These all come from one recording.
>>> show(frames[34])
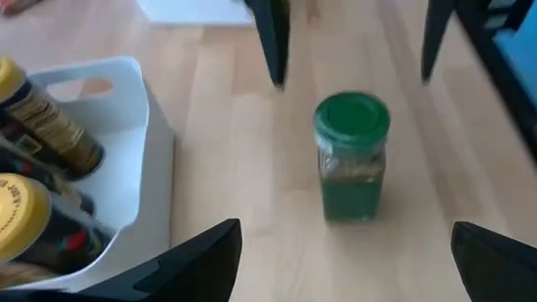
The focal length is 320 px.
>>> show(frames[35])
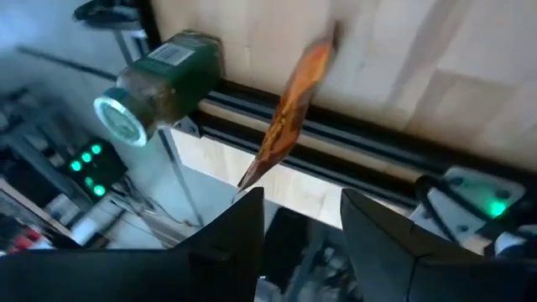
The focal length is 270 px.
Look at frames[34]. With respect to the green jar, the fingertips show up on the left side of the frame.
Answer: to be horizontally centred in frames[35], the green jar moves right.
